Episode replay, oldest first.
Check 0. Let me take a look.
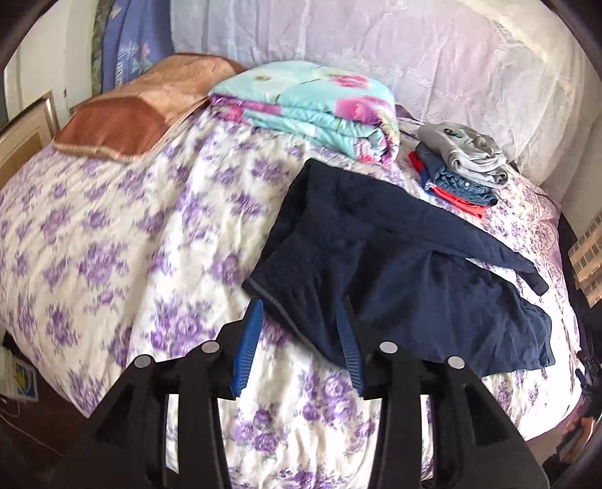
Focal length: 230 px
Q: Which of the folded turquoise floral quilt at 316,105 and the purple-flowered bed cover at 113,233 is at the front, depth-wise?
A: the purple-flowered bed cover
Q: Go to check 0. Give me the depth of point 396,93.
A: 65.4 centimeters
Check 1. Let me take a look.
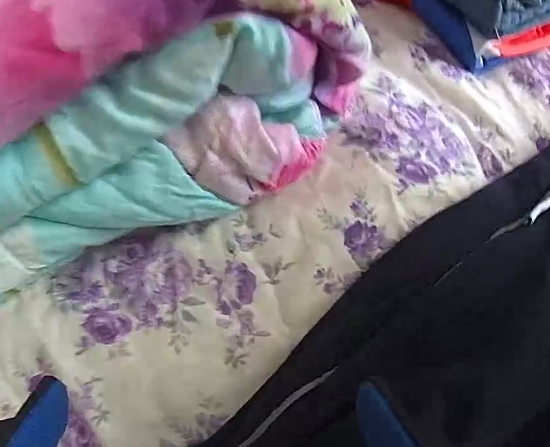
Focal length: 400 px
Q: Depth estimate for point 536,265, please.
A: 15.1 centimeters
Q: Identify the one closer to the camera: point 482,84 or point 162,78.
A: point 162,78
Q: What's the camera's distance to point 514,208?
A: 17.0 centimeters
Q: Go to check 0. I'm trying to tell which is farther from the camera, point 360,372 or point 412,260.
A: point 412,260
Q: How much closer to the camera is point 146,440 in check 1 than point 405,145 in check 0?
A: 50.0 centimeters
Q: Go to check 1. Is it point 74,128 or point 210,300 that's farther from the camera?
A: point 210,300
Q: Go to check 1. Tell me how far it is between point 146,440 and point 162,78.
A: 13.7 centimeters
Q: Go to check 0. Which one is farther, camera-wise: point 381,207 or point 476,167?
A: point 476,167
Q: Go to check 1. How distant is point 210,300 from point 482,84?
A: 21.4 centimeters
